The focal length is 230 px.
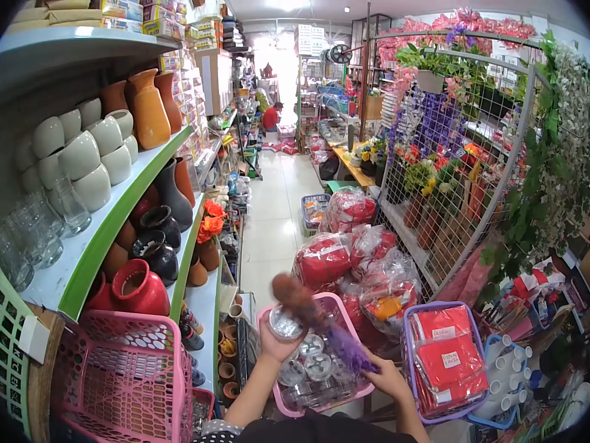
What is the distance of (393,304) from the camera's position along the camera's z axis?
97.7 cm

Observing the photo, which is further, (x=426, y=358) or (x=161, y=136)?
(x=161, y=136)

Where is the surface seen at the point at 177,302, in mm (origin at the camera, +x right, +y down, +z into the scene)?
(-348, 240, 575)

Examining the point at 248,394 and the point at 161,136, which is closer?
the point at 248,394

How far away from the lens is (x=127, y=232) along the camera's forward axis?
556 millimetres

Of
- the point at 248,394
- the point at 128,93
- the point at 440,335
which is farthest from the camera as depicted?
the point at 440,335

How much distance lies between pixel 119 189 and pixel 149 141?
0.880 ft

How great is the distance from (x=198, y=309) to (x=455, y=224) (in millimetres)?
1289

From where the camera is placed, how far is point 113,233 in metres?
0.327

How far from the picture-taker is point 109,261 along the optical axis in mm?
430

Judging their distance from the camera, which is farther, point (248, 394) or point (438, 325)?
point (438, 325)

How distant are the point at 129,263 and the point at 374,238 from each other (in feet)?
3.834

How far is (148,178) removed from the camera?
0.493 m

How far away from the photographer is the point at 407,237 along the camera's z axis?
1282mm

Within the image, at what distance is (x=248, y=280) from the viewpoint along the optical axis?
6.530 ft

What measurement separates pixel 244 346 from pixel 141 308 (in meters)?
0.733

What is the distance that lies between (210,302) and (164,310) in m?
0.533

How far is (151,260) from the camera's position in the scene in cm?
52.8

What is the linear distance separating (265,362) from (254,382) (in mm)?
55

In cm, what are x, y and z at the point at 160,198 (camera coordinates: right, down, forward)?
(-50.2, -8.3, 73.2)

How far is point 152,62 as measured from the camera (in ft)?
2.016

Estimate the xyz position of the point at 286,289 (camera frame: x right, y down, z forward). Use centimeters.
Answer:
(-1.9, 15.6, 50.0)

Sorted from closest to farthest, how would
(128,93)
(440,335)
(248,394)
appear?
(248,394)
(128,93)
(440,335)
